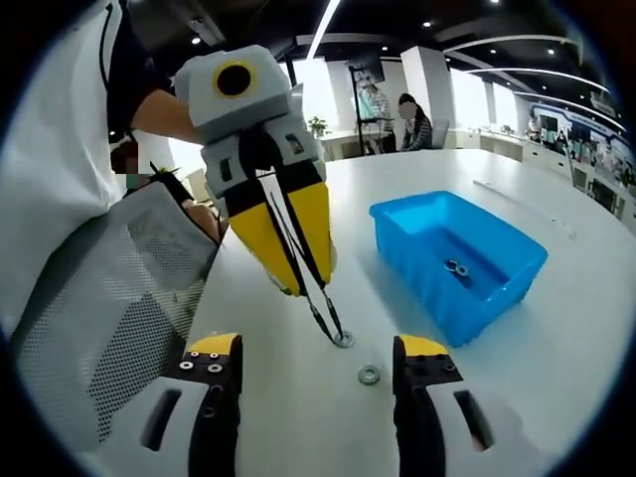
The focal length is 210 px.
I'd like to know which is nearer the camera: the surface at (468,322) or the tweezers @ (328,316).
the surface at (468,322)
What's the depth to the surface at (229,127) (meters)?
0.127 m
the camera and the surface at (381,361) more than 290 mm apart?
no
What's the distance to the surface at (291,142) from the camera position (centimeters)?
12.6 cm
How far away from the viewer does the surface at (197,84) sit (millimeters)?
94 mm
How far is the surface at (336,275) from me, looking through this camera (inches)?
8.6 in
